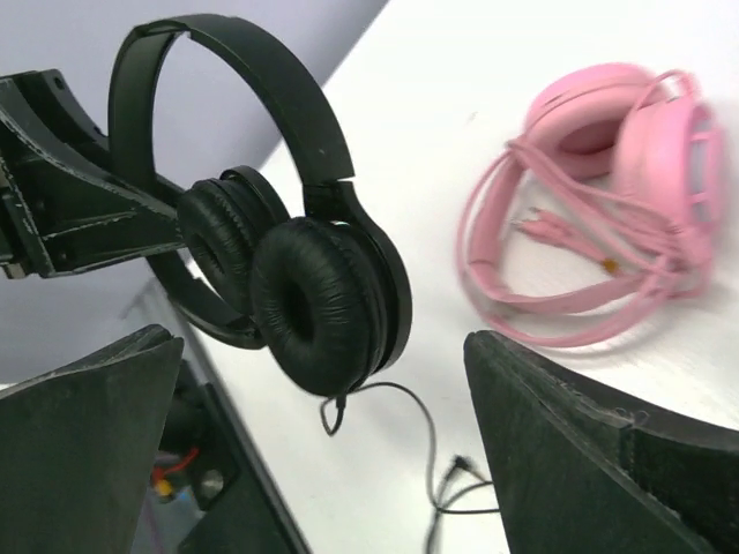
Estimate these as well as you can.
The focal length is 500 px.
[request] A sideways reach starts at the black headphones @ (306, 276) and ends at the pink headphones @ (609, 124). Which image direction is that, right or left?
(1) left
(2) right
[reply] (2)
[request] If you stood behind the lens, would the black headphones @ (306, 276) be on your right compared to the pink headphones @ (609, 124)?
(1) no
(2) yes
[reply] (1)
